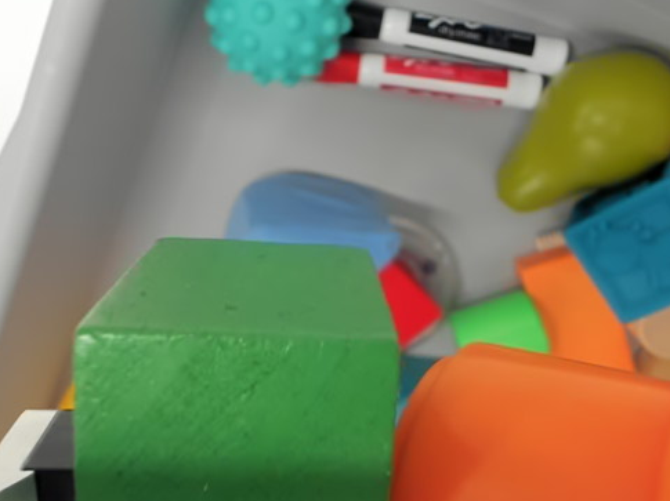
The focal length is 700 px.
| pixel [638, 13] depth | 12.1 inches |
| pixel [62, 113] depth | 10.7 inches |
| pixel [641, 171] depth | 13.4 inches |
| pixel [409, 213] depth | 15.6 inches |
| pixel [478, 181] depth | 15.5 inches |
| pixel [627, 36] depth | 13.6 inches |
